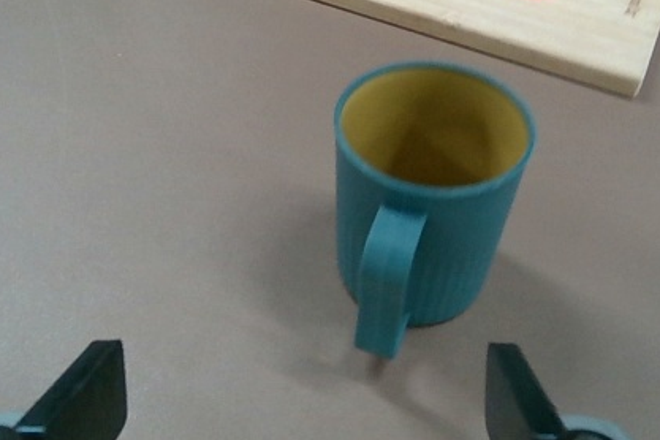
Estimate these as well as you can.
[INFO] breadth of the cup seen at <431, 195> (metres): 0.074
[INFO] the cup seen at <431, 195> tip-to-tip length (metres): 0.120
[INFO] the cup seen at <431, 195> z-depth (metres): 0.225
